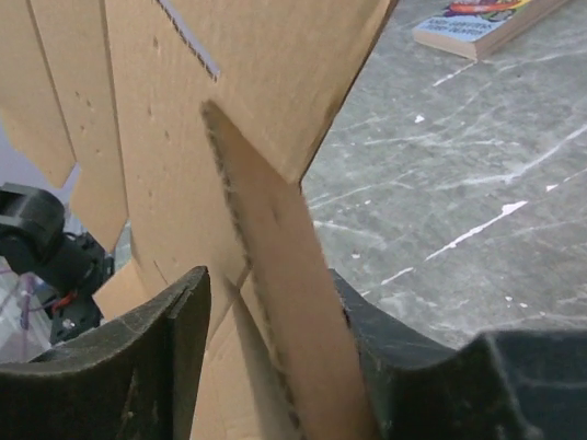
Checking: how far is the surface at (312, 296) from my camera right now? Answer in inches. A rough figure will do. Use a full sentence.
In camera coordinates, the surface at (312, 296) has a depth of 4 in.

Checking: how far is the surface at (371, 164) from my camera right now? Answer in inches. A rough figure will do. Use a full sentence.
In camera coordinates, the surface at (371, 164) has a depth of 19 in.

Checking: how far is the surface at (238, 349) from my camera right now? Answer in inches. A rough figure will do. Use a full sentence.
In camera coordinates, the surface at (238, 349) has a depth of 5 in.

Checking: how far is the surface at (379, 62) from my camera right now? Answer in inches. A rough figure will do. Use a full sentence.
In camera coordinates, the surface at (379, 62) has a depth of 25 in.

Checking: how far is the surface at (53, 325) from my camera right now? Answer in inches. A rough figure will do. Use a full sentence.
In camera coordinates, the surface at (53, 325) has a depth of 21 in.

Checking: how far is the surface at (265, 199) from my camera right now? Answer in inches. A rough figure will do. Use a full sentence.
In camera coordinates, the surface at (265, 199) has a depth of 4 in.

